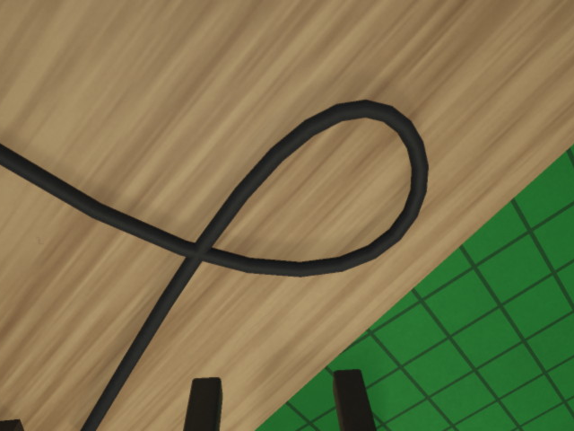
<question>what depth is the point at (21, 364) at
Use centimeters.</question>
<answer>17.0 centimetres, roughly.</answer>
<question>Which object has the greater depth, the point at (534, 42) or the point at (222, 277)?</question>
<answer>The point at (222, 277) is farther.</answer>
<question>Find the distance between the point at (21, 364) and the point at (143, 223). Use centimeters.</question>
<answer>7.8 centimetres</answer>
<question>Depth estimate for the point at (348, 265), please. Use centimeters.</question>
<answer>Depth: 15.8 centimetres.</answer>
